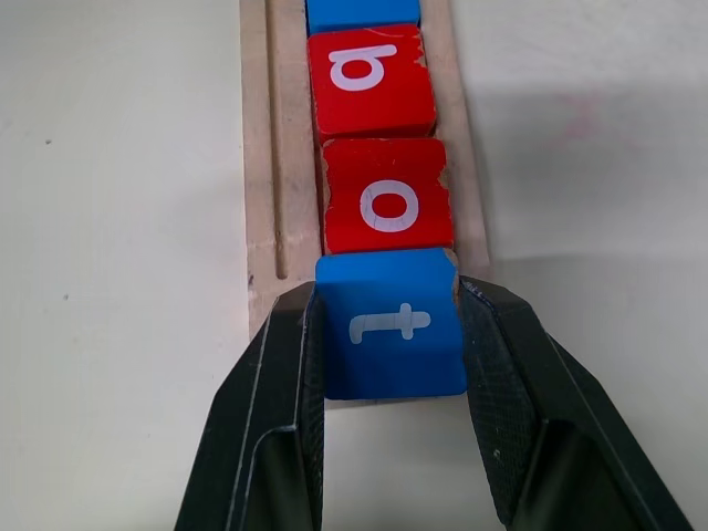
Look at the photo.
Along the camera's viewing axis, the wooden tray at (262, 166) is 12.9 cm out.
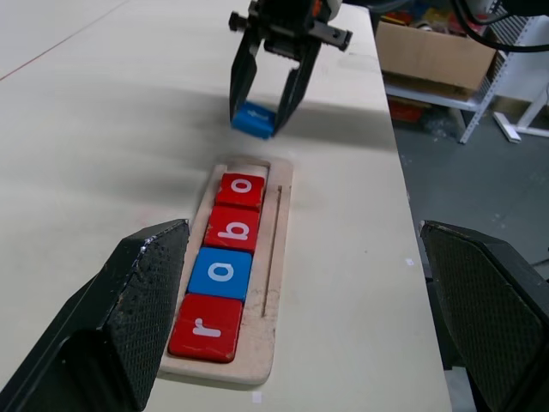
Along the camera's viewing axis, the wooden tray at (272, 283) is 19.9 cm out.
